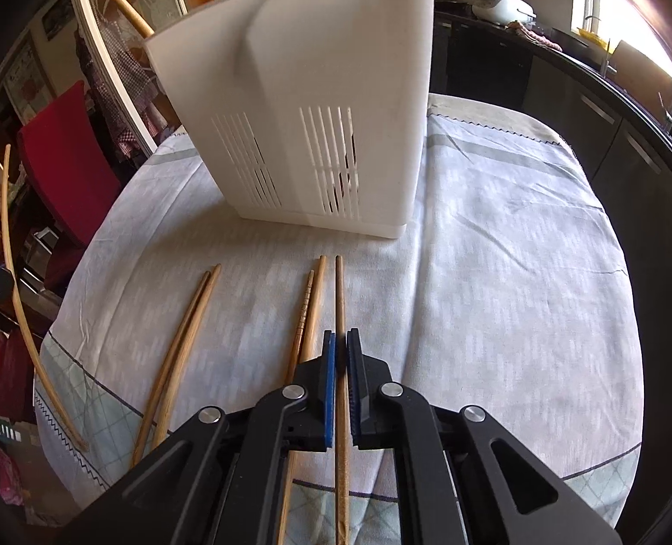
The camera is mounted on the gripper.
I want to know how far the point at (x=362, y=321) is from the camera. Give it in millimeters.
The depth is 150 millimeters.
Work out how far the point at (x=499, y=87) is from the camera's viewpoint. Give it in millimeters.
The camera is 720 millimeters from the point at (x=499, y=87).
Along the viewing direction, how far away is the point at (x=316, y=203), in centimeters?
That's 16 centimeters.
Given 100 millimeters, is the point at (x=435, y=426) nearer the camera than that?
yes
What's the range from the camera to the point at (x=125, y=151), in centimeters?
Estimated at 87 centimeters.
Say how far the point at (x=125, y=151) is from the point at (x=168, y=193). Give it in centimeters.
Somewhere around 115 centimeters.
